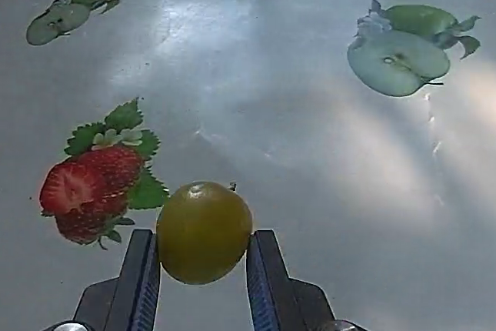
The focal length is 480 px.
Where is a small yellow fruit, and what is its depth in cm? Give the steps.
Position in the image: (206, 218)
Endpoints: (180, 281), (223, 186)
Apparent span = sqrt((223 - 180)^2 + (281 - 186)^2) = 104 px
Physical span: about 2.7 cm
Distance = focal length * physical span / apparent span = 480 * 2.7 / 104 = 12.5 cm
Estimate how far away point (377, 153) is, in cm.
21.6
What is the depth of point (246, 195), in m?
0.219
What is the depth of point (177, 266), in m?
0.117
